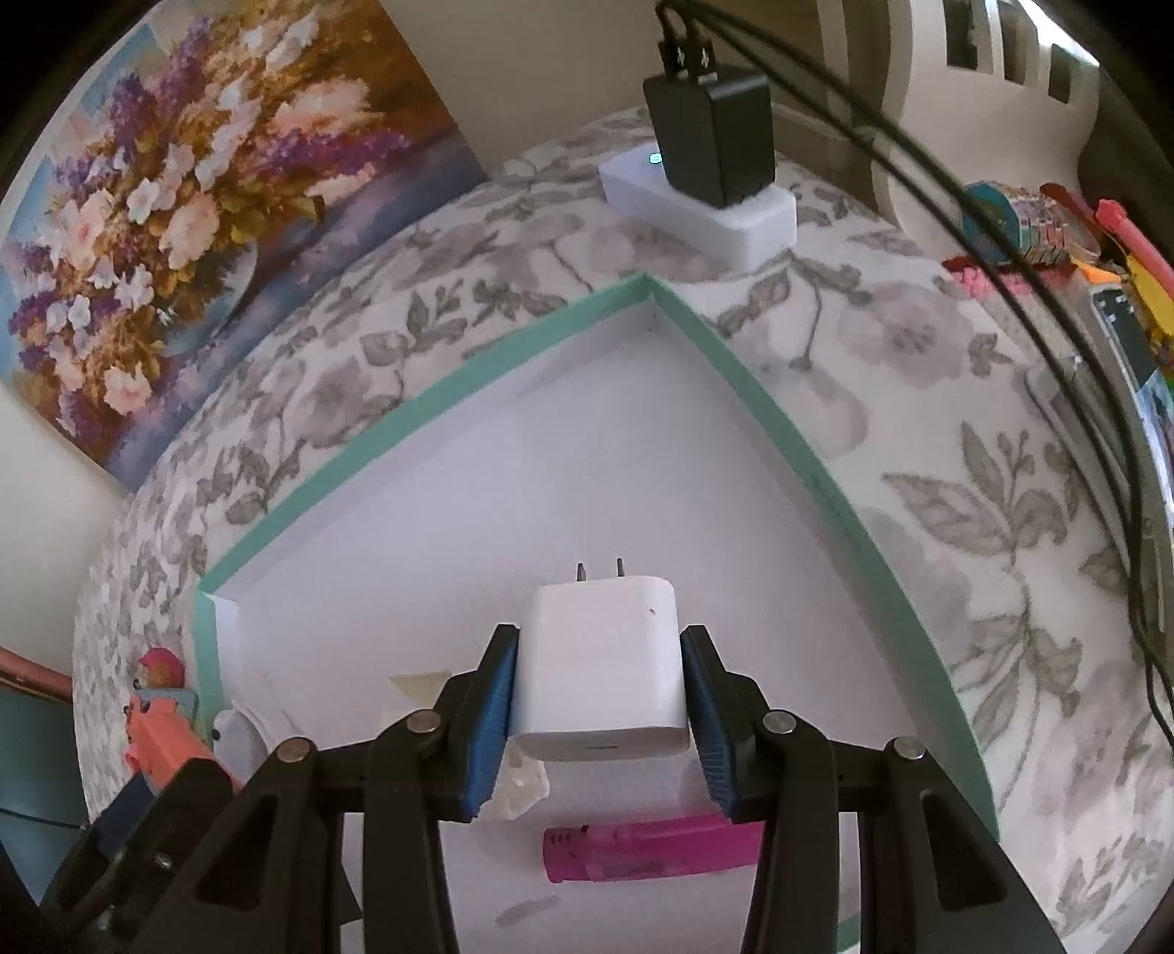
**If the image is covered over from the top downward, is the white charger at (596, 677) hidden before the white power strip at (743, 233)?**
No.

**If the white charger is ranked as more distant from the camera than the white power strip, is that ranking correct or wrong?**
Wrong.

